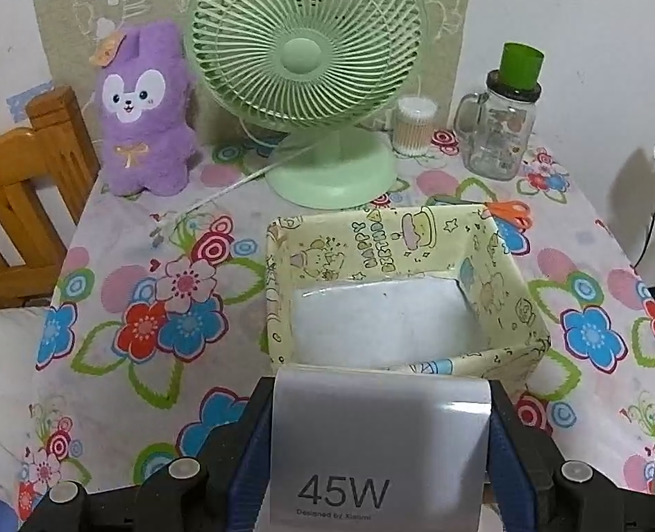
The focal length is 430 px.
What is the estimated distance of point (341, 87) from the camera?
14.01 inches

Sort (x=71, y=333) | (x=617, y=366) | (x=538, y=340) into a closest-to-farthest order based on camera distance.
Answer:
(x=538, y=340), (x=617, y=366), (x=71, y=333)

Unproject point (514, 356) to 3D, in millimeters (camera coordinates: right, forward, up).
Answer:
(128, 269, -63)

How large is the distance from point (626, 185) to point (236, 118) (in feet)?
2.761

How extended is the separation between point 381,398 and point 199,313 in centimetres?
34.5

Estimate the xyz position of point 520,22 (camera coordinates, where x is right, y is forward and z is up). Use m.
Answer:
(0.277, 0.515, 0.370)

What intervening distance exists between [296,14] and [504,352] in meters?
0.301

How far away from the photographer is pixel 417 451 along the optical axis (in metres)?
0.096

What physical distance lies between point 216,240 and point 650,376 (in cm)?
50.8

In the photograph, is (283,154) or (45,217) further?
(45,217)

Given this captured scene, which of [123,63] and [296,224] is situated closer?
[296,224]

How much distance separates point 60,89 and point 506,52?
595mm

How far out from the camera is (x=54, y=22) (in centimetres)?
42.1

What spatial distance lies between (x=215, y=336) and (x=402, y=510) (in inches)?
13.00

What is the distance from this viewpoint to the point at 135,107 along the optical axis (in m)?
0.462

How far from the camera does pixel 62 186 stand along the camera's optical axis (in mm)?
574

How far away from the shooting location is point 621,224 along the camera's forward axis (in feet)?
2.944

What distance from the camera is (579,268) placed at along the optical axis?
0.445 meters

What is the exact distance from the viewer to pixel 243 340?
1.292 feet

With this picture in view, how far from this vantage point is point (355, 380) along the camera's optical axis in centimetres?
10.3

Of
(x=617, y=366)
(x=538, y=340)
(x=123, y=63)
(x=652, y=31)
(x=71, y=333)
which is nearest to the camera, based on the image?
(x=538, y=340)

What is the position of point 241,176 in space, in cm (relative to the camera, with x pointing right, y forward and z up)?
(-11.7, 56.2, 12.1)

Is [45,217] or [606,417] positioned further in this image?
[45,217]
